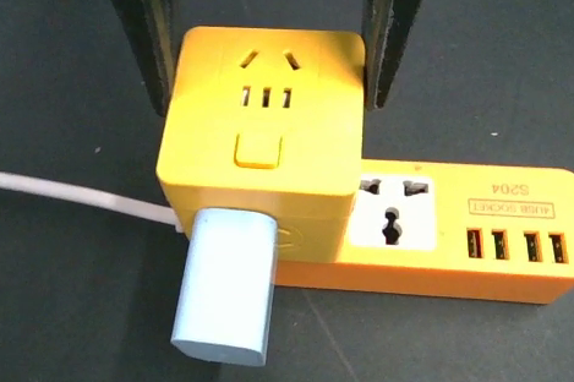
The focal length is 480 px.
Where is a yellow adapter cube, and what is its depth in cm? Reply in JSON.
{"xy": [262, 132], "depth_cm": 13.9}
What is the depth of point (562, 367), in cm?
19.7
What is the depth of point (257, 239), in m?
0.144
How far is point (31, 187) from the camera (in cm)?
22.8
